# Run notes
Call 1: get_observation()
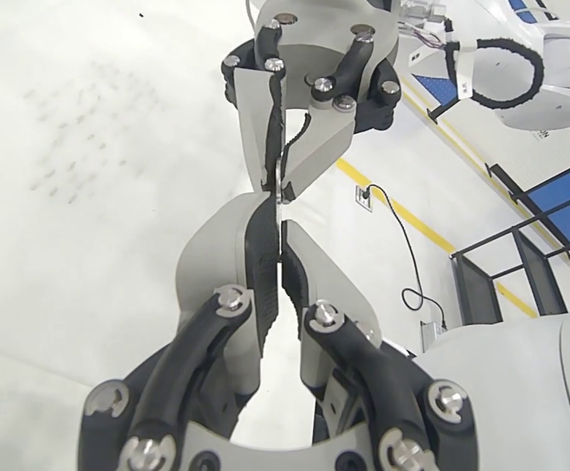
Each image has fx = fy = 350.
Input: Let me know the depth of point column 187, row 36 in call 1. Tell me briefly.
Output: 37.8cm or so.
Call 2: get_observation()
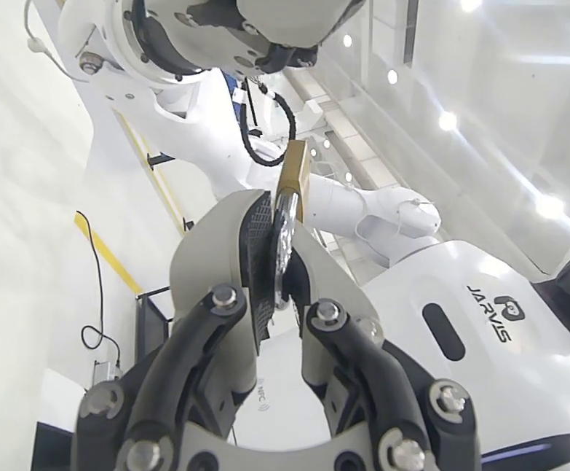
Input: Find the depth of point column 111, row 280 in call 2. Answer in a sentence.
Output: That's 217.5cm.
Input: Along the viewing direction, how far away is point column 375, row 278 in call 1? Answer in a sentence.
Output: Its depth is about 171.9cm.
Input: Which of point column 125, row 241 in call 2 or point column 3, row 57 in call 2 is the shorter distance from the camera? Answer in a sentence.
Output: Pretty sure it's point column 3, row 57 in call 2.
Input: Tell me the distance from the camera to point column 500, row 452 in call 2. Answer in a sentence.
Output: The depth is 34.8cm.
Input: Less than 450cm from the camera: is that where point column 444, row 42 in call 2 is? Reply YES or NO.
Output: NO
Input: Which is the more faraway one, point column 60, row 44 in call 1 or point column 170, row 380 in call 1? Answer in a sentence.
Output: It would be point column 60, row 44 in call 1.
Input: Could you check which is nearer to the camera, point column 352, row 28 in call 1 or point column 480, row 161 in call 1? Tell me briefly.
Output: Looks like point column 352, row 28 in call 1.
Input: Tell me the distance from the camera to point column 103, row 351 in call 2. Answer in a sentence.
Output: Its depth is about 182.0cm.
